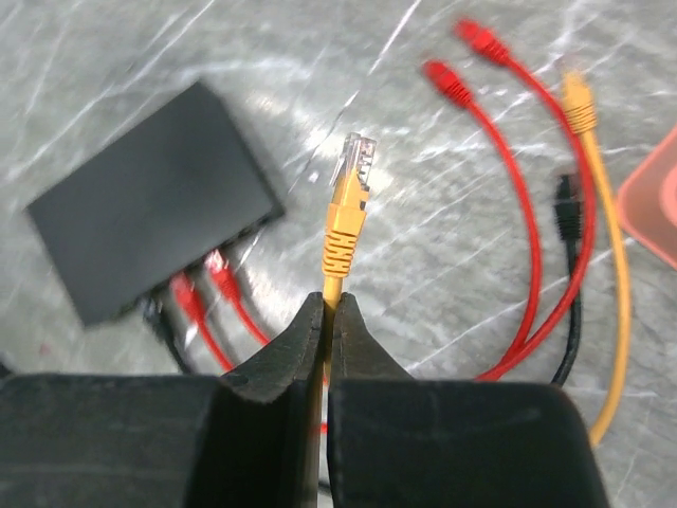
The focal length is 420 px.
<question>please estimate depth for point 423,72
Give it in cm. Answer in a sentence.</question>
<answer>In camera coordinates, point 423,72 has a depth of 27 cm.</answer>
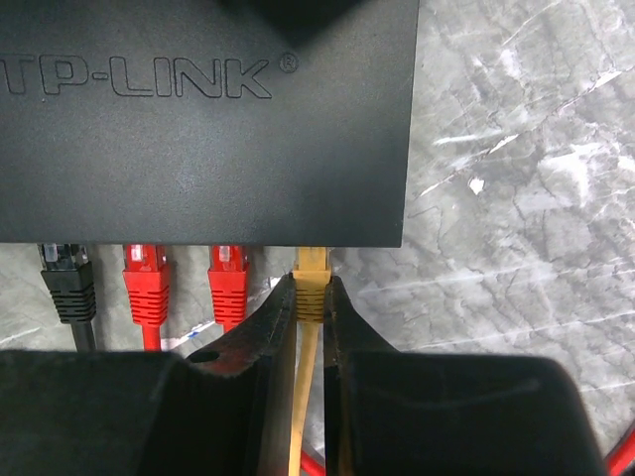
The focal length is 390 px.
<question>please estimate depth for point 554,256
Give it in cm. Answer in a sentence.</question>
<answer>In camera coordinates, point 554,256 has a depth of 15 cm.</answer>
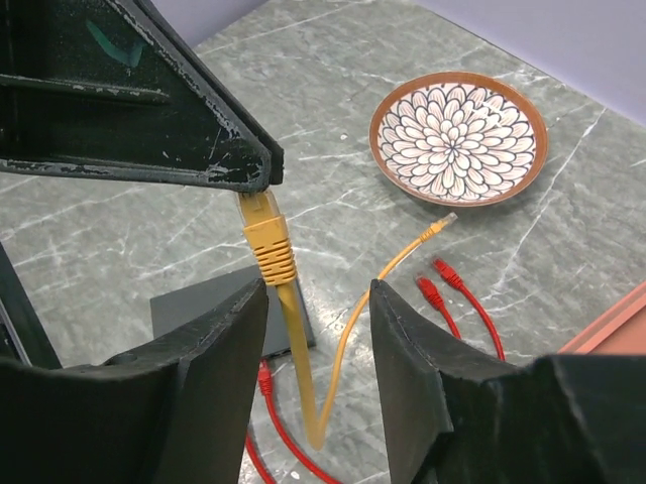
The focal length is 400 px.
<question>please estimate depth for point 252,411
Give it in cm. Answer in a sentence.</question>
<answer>In camera coordinates, point 252,411 has a depth of 39 cm.</answer>
